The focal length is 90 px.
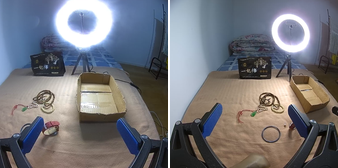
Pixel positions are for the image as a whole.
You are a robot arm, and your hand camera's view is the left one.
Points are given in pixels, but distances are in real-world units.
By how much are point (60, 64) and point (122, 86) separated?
1.337 feet

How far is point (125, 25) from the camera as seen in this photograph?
4.432 ft

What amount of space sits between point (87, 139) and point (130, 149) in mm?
215

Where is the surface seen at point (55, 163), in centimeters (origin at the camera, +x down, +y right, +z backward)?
(22.5, -7.9, -16.6)

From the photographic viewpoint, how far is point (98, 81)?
48.8 centimetres

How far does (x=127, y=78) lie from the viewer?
590mm

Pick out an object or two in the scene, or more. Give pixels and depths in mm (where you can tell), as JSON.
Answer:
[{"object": "open cardboard box", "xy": [120, 95], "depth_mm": 341}, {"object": "red-strap watch", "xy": [50, 129]}, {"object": "clothes rack", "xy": [163, 27]}]

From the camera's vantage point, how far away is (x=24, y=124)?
25.8 centimetres

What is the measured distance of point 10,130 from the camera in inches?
8.76

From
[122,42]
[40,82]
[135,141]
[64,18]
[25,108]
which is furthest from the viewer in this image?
[122,42]

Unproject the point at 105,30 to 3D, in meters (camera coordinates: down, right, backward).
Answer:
(-0.273, 0.112, -0.382)

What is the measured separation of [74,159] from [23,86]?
0.487 metres

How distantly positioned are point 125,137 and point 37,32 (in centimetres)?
136.6

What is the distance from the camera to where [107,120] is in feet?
0.925

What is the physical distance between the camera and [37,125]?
0.269ft

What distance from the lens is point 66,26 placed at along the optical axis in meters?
0.401

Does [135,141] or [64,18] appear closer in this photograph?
[135,141]

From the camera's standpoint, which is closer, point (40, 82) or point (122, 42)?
point (40, 82)
